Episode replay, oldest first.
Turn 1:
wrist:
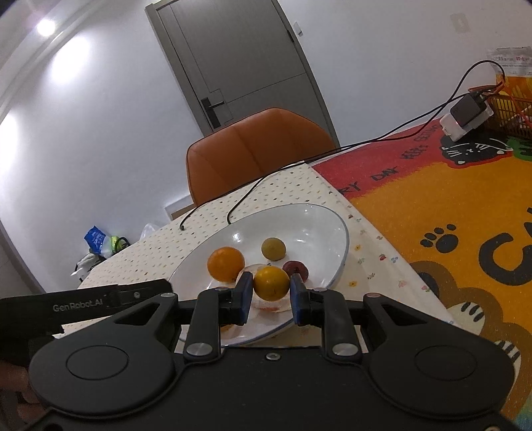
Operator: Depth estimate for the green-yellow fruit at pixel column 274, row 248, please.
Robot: 0.27 metres
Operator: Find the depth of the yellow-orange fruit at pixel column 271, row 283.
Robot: 0.13 metres
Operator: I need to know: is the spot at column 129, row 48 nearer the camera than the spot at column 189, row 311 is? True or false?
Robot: False
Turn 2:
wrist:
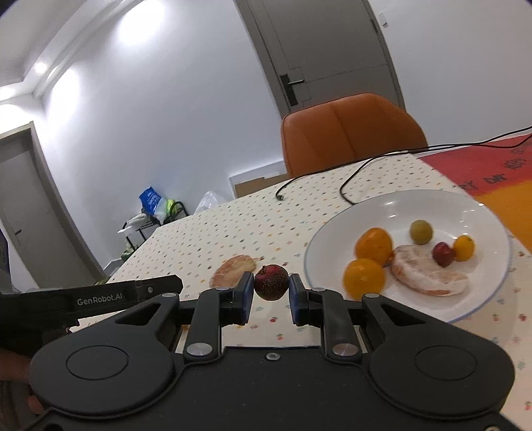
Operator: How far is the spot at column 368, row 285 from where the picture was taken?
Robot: 0.19 metres
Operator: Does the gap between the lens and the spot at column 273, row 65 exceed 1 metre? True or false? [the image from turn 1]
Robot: True
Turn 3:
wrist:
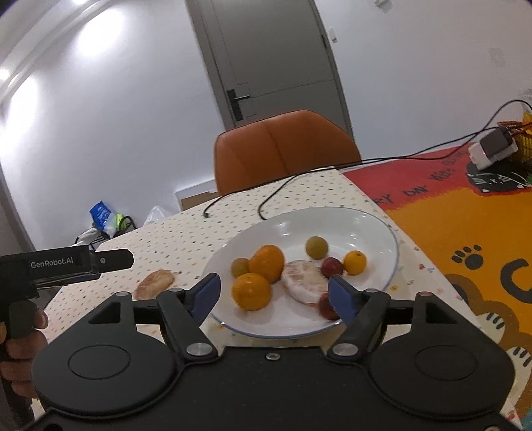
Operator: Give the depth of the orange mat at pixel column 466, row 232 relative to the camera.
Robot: 0.25 metres
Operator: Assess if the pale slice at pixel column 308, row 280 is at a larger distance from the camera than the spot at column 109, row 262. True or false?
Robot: True
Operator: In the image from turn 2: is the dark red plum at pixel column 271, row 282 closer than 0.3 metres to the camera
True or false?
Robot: True
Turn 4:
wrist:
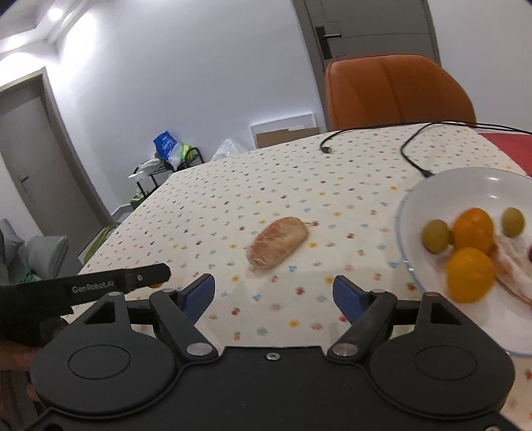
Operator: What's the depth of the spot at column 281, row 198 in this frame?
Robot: 0.33 metres
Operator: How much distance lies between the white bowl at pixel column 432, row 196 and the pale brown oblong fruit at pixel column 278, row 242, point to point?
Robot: 0.16 metres
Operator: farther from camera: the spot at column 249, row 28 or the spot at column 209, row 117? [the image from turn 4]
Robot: The spot at column 209, row 117
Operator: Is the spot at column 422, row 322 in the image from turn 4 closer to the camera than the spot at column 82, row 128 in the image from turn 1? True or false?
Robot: True
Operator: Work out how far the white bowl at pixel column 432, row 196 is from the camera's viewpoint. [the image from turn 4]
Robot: 0.20 metres
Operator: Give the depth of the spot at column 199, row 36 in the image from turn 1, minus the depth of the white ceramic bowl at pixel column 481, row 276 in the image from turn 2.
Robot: 1.19 metres
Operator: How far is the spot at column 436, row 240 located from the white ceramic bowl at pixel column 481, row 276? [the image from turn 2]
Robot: 0.08 metres
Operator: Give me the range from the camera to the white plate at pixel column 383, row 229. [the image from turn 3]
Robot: 0.25 metres
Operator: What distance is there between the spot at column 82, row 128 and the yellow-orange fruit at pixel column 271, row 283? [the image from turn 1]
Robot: 2.13 metres
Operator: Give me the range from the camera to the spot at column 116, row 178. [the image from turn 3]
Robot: 1.71 metres
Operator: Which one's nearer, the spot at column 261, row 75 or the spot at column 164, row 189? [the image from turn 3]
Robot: The spot at column 261, row 75
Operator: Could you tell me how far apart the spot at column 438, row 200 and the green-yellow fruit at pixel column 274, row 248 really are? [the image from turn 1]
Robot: 0.21 metres
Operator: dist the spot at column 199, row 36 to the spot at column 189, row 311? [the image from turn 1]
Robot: 1.88 metres
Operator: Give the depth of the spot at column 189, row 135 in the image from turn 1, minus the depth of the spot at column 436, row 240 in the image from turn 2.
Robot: 1.40 metres
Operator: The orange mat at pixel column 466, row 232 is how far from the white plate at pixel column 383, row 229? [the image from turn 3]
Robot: 0.13 metres
